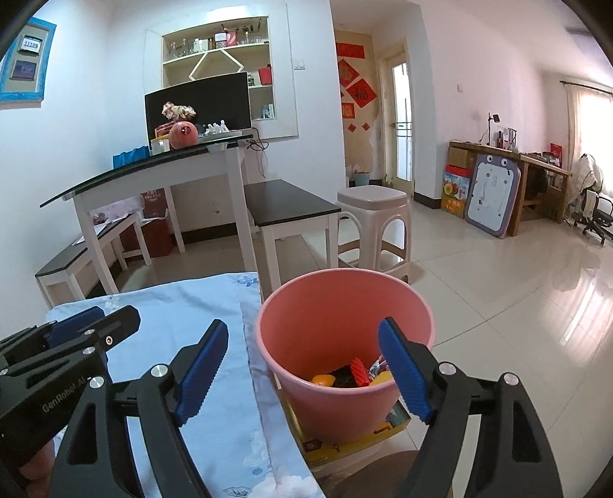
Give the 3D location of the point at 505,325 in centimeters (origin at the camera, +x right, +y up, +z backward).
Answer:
(95.7, -35.1, -82.0)

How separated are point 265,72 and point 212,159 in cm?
142.6

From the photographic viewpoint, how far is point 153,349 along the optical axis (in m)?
0.285

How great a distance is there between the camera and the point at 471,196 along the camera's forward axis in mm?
1873

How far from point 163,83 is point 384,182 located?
3.027 meters

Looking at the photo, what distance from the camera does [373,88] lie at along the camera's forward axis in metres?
2.747

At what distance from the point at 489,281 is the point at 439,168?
1487 mm

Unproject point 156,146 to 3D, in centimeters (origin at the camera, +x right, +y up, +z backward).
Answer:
(-63.3, 44.3, -81.8)

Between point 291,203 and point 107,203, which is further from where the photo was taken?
point 291,203

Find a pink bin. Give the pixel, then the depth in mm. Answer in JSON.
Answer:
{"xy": [342, 306], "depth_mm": 387}

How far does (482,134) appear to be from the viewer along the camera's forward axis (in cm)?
206.7

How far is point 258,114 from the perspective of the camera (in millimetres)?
1721

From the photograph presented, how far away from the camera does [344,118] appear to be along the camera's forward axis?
289.7 cm

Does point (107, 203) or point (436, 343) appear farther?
point (436, 343)

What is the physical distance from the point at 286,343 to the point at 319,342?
0.251 feet

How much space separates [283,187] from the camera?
4.468 ft

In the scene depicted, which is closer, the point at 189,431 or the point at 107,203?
the point at 189,431

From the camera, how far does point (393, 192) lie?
1052 millimetres
